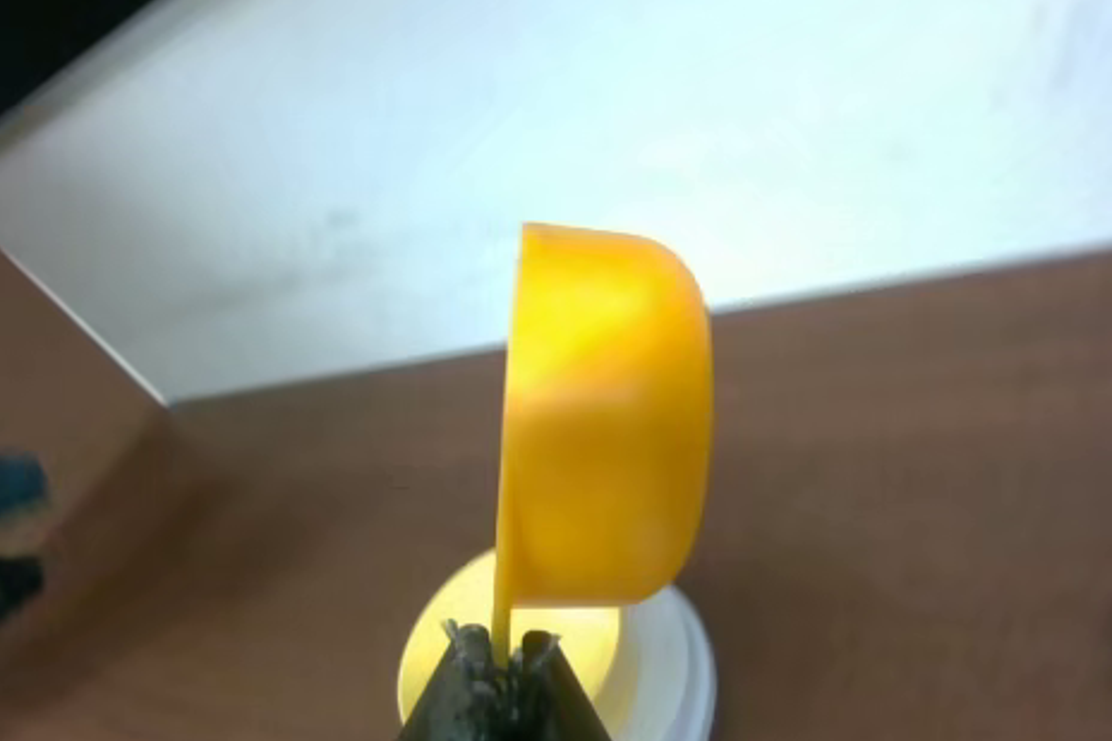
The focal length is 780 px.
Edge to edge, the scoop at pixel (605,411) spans 1.0 inches.
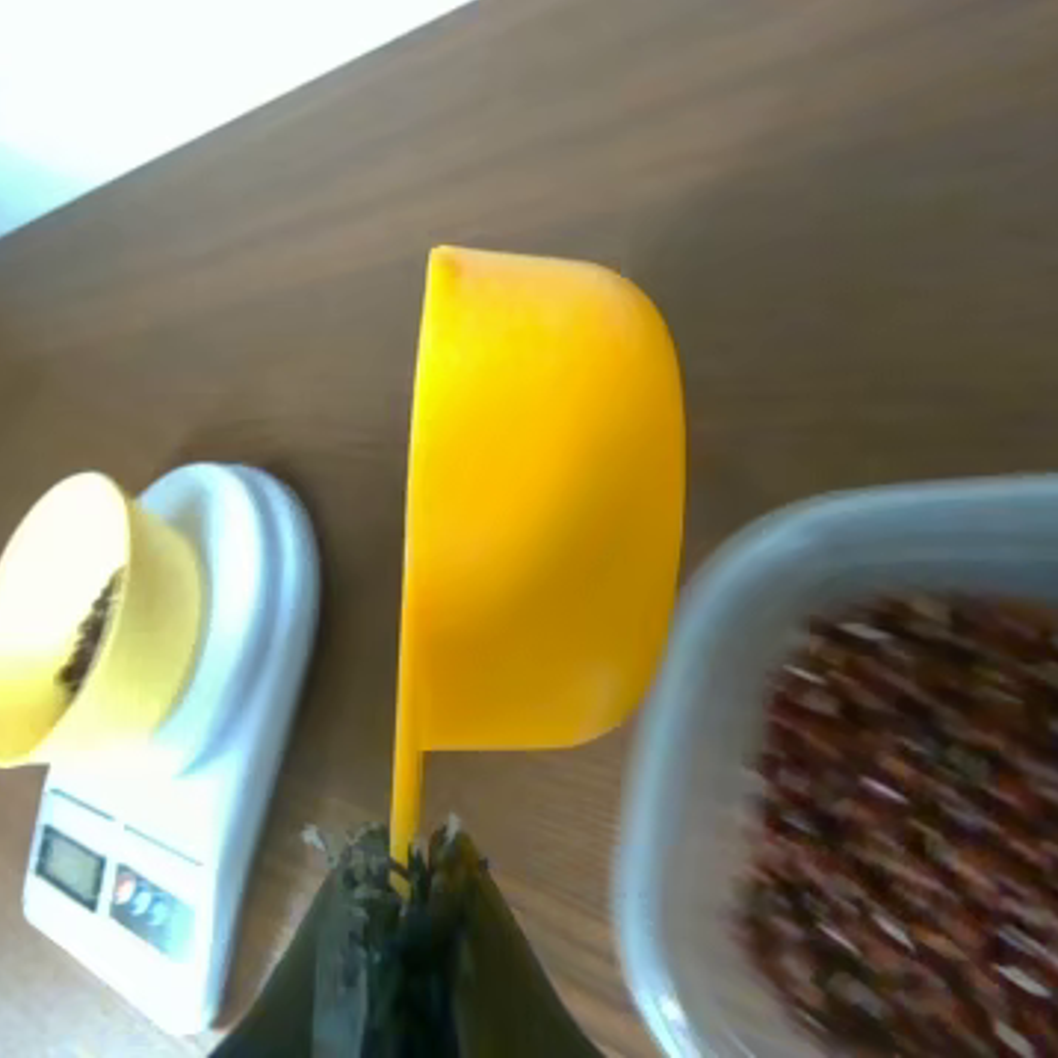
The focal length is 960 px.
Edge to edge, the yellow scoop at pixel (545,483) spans 1.2 inches.
